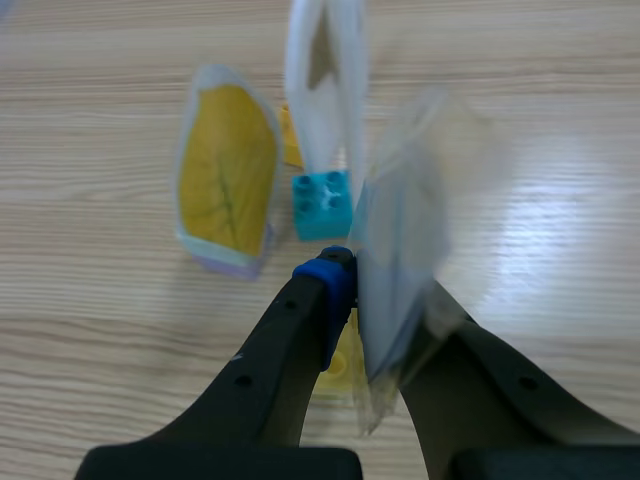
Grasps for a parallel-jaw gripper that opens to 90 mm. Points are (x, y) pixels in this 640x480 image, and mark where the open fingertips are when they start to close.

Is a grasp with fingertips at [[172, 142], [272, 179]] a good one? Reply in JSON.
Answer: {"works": true}

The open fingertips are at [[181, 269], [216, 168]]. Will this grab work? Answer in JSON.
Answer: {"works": false, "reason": "finger_hits_object"}

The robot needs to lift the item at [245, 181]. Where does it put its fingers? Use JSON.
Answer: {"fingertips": [[157, 154], [291, 164]]}

